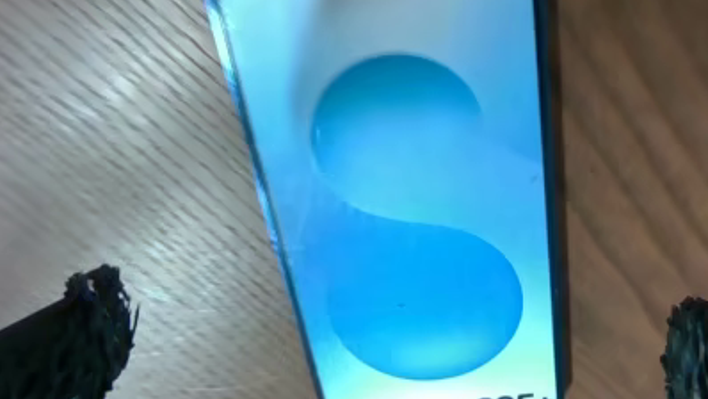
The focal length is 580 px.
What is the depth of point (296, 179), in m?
0.148
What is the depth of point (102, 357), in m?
0.098
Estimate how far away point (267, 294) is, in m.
0.172
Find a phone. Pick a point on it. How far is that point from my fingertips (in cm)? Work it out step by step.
Where the fingertips would meet: at (389, 328), depth ≈ 9.5 cm
Phone: at (381, 27), depth ≈ 13.4 cm
Forward = object depth - fingertip depth = 13.4 - 9.5 = 3.9 cm
Right of the fingertips ≈ -0.2 cm
Down from the fingertips ≈ -5.6 cm
Total distance = √(forward² + right² + down²) = √(3.9² + (-0.2)² + (-5.6)²) = 6.8 cm
